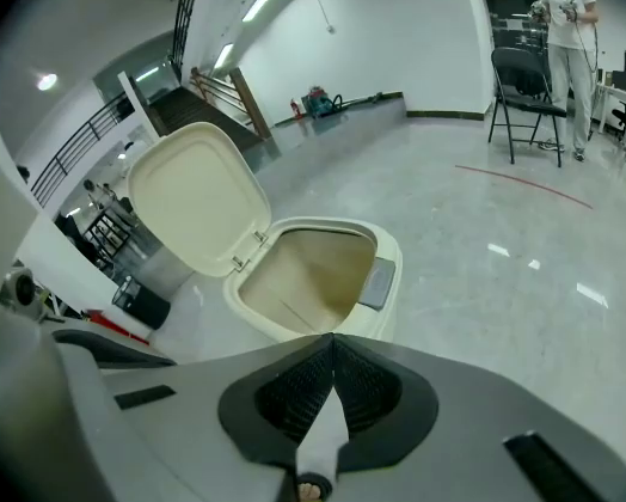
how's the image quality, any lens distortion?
strong fisheye distortion, a bit soft
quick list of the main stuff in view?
open cream bin, folding chair, person, stairs, railing, gripper
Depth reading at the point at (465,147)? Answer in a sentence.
The z-distance from the camera to the point at (465,147) is 97.0 centimetres.
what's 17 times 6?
102
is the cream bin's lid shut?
No, the lid is flipped open.
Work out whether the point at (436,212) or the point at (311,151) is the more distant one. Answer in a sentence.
As for the point at (436,212) and the point at (311,151), the farther away is the point at (311,151).
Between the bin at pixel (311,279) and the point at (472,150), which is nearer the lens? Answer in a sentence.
Of the point at (472,150) and the bin at pixel (311,279), nearest the camera position is the bin at pixel (311,279).
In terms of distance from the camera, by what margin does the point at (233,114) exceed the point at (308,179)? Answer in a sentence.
Relative to the point at (308,179), the point at (233,114) is further back by 174.8 centimetres.
